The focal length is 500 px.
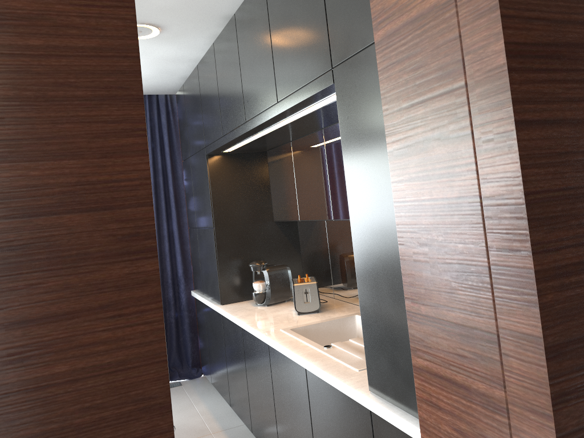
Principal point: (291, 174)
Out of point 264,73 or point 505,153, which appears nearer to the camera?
point 505,153

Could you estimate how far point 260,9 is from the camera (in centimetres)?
246

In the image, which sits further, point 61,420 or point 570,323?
point 570,323

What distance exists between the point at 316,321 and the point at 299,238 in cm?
111

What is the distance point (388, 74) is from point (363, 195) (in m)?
0.54

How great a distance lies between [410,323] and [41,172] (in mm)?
971

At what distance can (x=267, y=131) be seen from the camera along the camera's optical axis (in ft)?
9.37

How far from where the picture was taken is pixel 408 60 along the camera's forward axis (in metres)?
1.20

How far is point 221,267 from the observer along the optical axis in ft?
12.1

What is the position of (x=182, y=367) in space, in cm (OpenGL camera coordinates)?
(-98, -173, -451)

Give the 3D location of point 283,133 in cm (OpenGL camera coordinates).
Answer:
(-5, 24, -304)

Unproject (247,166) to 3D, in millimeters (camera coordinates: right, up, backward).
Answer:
(-337, 59, -3839)

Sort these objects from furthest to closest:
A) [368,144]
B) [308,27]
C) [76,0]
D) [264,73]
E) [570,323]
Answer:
[264,73], [308,27], [368,144], [570,323], [76,0]

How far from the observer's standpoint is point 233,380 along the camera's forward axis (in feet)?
11.5

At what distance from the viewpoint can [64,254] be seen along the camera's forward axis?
0.62 m

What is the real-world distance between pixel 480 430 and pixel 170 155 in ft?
12.8

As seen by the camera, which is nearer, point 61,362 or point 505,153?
point 61,362

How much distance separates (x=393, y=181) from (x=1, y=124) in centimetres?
92

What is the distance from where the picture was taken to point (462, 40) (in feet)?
3.39

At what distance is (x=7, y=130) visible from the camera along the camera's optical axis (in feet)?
1.99

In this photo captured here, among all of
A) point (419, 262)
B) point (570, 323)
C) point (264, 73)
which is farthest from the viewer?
point (264, 73)

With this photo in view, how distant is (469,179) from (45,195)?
31.3 inches

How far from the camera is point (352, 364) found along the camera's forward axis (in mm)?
2073
